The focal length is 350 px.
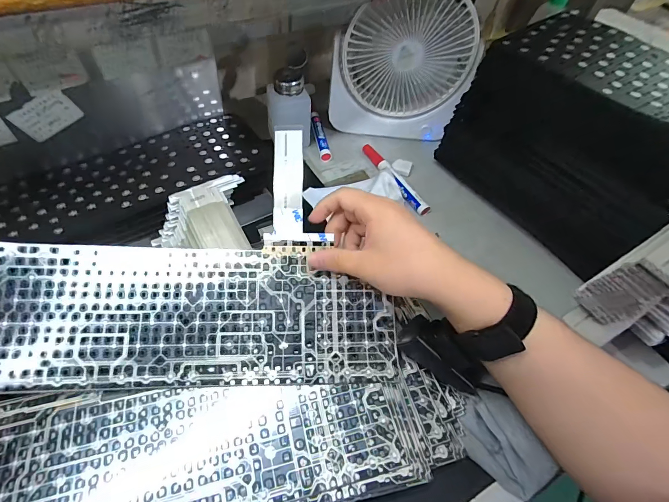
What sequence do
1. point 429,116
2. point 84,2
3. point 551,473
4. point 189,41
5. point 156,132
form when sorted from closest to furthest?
1. point 84,2
2. point 551,473
3. point 189,41
4. point 156,132
5. point 429,116

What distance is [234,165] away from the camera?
40.6 cm

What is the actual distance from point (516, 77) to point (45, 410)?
1.819 feet

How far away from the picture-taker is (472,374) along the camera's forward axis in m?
0.329

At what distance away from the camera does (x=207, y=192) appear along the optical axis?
374 millimetres

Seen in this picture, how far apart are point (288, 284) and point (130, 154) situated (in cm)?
28.3

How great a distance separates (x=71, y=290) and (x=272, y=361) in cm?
18.3

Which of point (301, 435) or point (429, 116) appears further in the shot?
point (429, 116)

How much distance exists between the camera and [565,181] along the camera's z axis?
0.383 metres

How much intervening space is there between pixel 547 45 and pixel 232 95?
465 millimetres

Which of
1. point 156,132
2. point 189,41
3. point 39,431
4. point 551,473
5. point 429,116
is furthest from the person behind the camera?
point 429,116

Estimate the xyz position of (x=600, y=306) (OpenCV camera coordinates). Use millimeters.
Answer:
(220, 46, 306)

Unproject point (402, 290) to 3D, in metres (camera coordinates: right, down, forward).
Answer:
(0.053, 0.032, 0.283)

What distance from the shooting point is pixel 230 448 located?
0.266 metres

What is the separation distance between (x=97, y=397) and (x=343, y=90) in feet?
1.509

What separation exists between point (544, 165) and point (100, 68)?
49.7 centimetres

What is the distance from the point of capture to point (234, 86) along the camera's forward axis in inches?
23.26

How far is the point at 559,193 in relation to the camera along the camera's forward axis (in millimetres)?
392

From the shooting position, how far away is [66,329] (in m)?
0.275

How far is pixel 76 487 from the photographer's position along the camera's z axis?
0.241 m

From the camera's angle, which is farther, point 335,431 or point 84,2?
point 335,431

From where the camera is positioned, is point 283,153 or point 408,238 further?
point 283,153

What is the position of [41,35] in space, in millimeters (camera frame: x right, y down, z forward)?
(-187, -138, 204)
